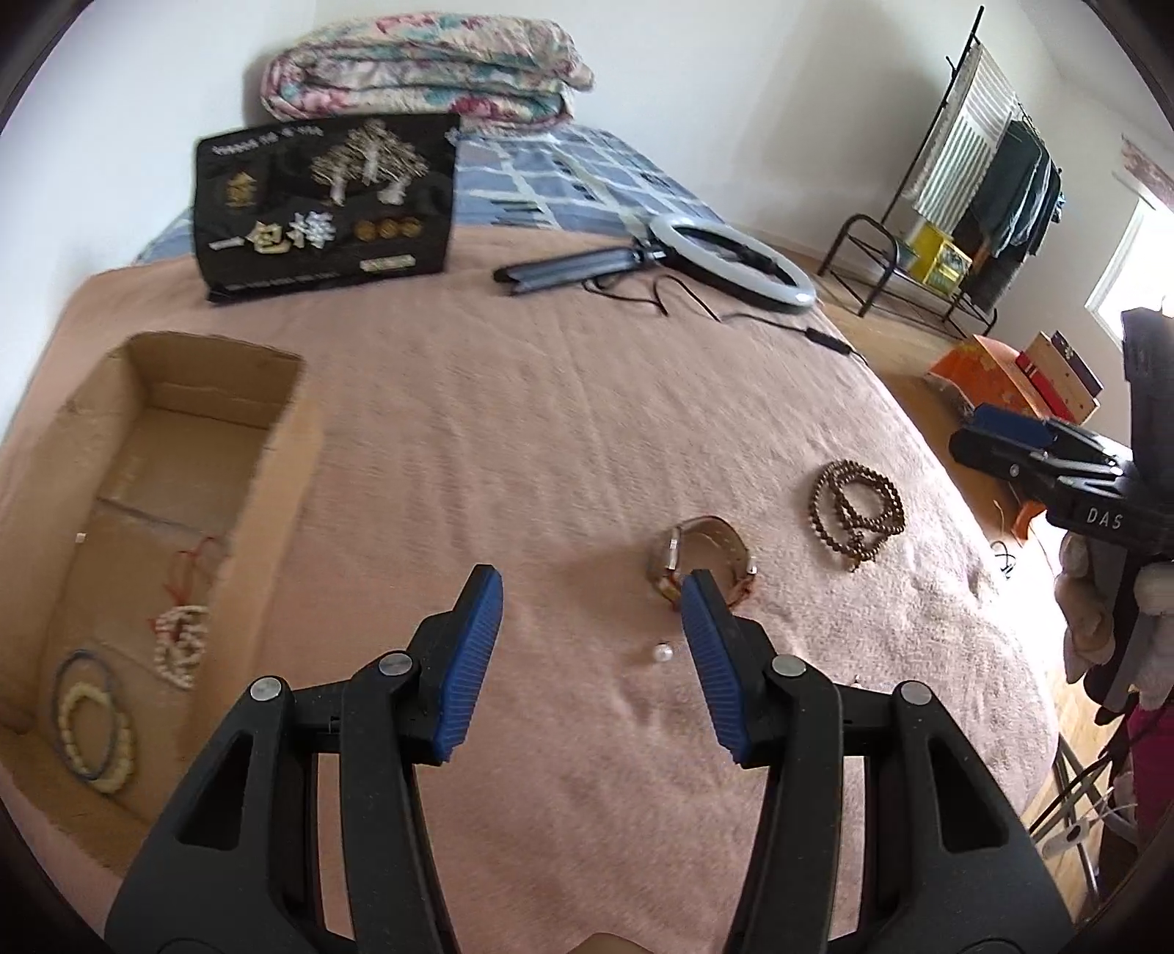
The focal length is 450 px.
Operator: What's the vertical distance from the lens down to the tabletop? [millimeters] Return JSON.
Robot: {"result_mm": 205}
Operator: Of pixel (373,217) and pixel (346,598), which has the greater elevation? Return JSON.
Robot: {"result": "pixel (373,217)"}
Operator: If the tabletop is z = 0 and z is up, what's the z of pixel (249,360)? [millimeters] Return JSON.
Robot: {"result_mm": 55}
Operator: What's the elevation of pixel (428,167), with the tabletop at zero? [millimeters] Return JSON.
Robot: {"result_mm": 99}
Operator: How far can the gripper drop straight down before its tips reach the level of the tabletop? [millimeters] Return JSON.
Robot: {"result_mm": 86}
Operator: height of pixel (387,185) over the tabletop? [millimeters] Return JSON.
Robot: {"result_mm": 85}
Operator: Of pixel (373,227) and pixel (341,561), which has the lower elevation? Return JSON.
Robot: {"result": "pixel (341,561)"}
